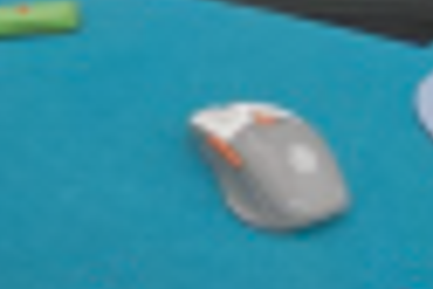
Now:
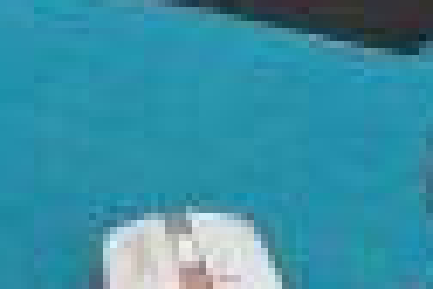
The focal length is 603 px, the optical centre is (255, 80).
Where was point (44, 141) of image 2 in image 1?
[187, 68]
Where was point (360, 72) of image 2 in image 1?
[385, 50]
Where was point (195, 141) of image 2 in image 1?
[278, 73]
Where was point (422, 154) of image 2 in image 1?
[416, 89]
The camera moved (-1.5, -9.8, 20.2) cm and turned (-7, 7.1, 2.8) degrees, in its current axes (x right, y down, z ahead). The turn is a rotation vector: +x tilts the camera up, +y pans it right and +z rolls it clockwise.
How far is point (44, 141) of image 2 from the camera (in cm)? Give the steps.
In image 1: (187, 68)
Lens distortion: too large to triangulate
Estimated depth: about 29.2 cm
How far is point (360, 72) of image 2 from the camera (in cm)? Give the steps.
In image 1: (385, 50)
Lens distortion: small
Corrected for the turn = (385, 50) rotated by (7, -7.1, -2.8) degrees = (306, -28)
Shift in y = -28 - 72 = -100 px
Pixels from centre = -28 - 80 = -108 px
Depth = (focal length * move down - pixels from centre * move ahead) / shift = (603 * (-9.8) - (-108) * 20.2) / (-100) = (-5909.4 - (-2181.6)) / (-100) = -3727.8 / (-100) = 37.3 cm
